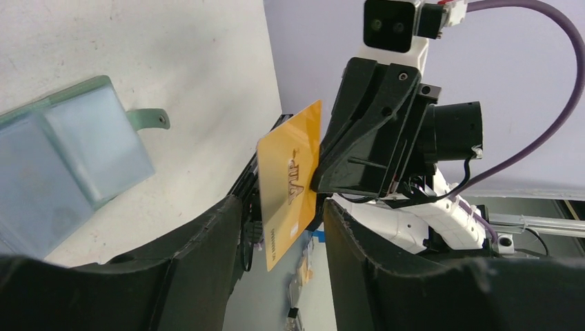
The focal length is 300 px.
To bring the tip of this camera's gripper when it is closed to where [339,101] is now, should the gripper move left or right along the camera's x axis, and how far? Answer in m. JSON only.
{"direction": "right", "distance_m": 0.041}

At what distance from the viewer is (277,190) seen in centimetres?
14.8

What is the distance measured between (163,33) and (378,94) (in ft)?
0.890

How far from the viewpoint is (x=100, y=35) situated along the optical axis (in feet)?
0.895

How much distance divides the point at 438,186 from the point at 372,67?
9.37 inches

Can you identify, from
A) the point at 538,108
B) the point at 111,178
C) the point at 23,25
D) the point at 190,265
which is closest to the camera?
the point at 190,265

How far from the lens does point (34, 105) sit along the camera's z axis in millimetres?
224

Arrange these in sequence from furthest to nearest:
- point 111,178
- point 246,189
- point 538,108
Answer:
point 538,108
point 246,189
point 111,178

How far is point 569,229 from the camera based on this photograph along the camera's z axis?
0.728 metres

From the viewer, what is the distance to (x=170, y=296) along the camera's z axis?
0.217 feet

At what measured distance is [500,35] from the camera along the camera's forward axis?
55.3cm

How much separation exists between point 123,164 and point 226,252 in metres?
0.225

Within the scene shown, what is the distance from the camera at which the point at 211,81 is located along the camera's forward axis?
0.449 metres

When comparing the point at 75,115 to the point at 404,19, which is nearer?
the point at 404,19

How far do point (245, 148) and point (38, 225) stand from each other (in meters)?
0.368

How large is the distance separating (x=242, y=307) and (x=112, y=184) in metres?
0.393

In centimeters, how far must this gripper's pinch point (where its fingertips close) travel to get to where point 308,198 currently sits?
3.7

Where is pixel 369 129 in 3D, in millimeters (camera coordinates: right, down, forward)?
(53, -27, 203)

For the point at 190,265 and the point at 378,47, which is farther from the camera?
the point at 378,47

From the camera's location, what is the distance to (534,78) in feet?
1.900

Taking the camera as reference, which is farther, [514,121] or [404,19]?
[514,121]

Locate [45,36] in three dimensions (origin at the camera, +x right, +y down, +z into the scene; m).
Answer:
(-0.191, -0.103, 0.230)

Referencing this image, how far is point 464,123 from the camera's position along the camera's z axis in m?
0.279

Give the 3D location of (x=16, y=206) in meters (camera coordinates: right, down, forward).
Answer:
(-0.200, 0.027, 0.215)

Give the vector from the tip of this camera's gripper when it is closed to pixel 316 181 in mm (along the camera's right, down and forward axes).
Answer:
(20, -9, 29)

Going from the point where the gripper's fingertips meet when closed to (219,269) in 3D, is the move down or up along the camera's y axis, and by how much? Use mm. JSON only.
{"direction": "down", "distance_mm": 19}

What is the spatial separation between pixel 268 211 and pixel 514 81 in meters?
0.667
